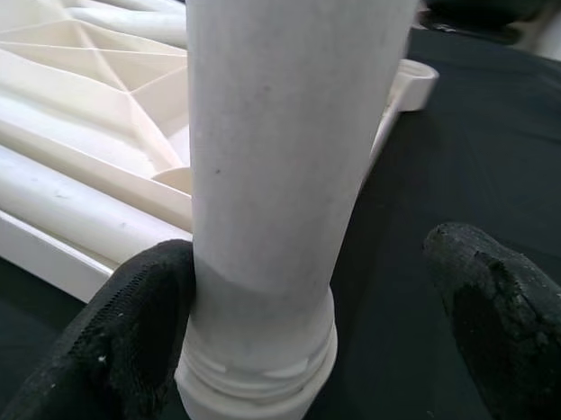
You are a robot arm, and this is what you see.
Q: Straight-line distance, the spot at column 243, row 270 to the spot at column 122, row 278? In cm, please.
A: I get 2.4 centimetres.
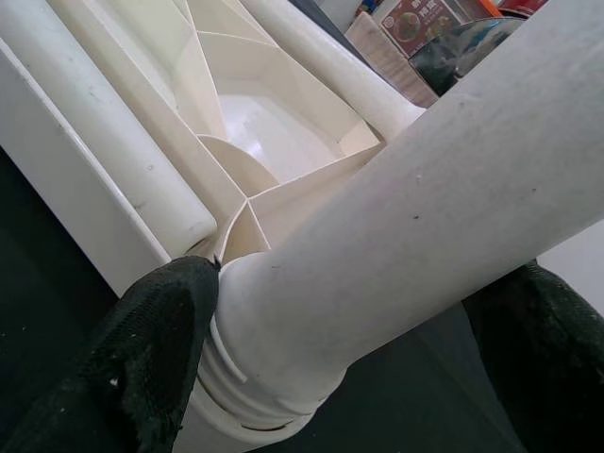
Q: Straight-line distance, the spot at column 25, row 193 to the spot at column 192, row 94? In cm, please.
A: I get 10.5 centimetres.
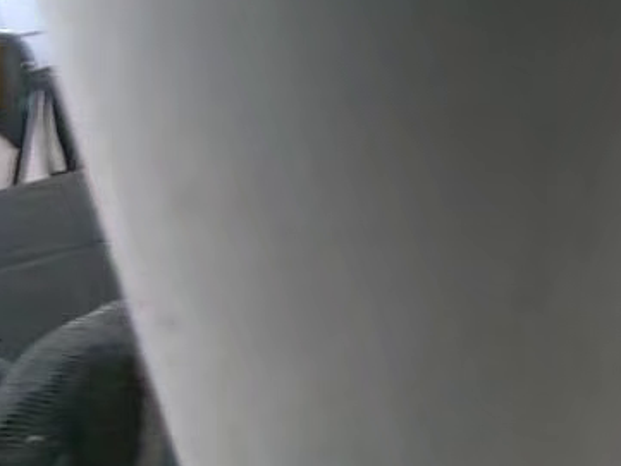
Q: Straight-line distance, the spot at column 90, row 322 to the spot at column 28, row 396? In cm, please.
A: I get 1.3 centimetres.
